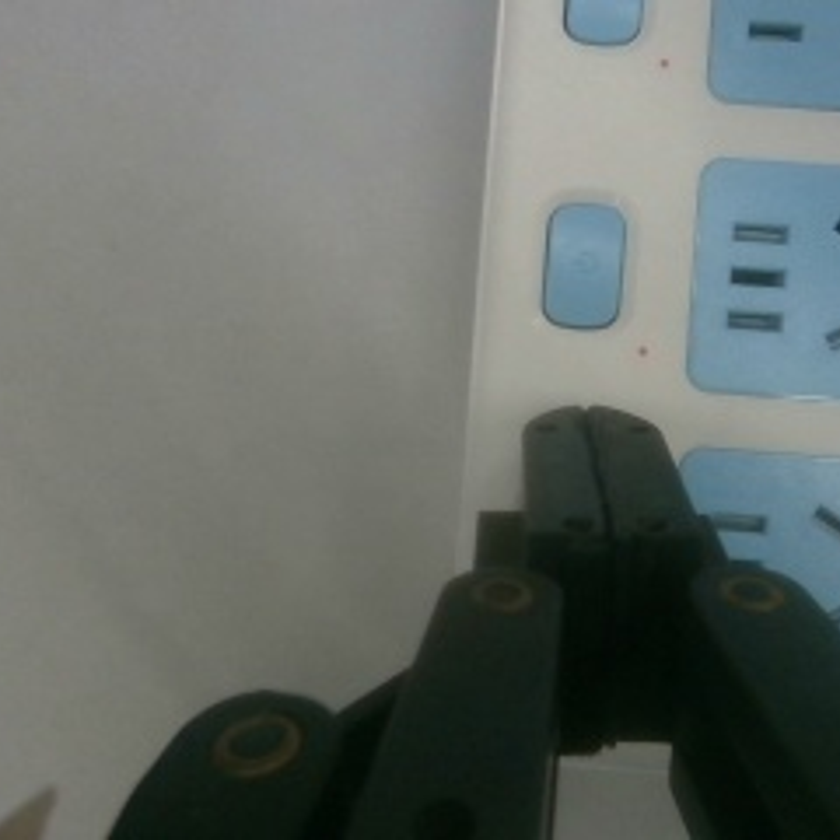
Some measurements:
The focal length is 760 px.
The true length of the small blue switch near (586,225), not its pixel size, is 18 mm.
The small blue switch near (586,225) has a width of 11 mm.
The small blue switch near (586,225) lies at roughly 112 mm from the camera.
